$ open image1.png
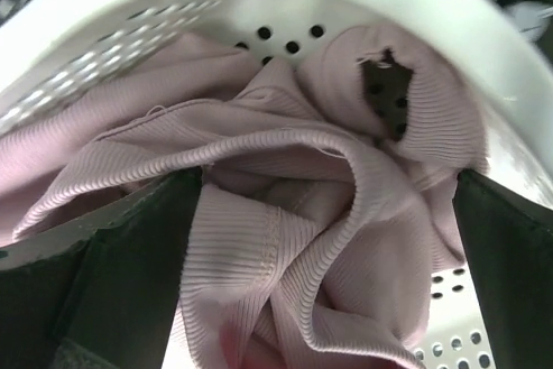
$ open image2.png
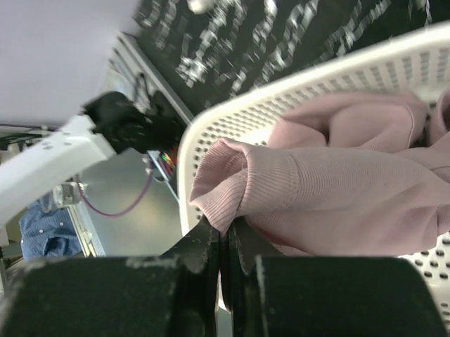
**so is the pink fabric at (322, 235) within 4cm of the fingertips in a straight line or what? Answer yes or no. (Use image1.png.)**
yes

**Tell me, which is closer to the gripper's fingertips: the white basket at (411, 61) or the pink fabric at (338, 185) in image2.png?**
pink fabric

